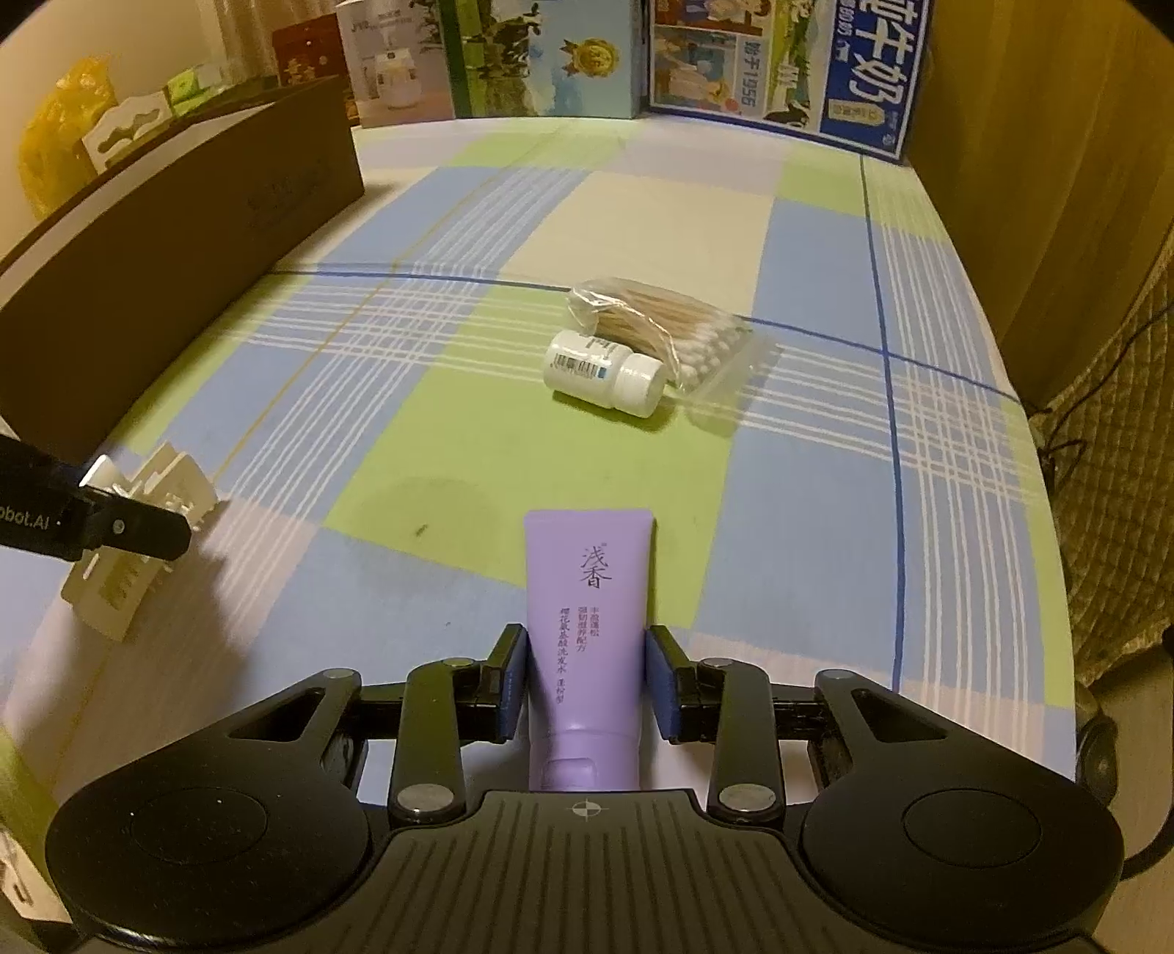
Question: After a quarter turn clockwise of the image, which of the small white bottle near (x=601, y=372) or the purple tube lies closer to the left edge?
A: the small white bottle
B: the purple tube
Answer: B

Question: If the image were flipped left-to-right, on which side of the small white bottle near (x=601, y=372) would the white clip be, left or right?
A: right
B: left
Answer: A

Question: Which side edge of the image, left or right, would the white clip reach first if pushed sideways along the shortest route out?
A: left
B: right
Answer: A

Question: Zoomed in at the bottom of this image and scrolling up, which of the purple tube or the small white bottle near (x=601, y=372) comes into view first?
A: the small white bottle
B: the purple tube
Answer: B

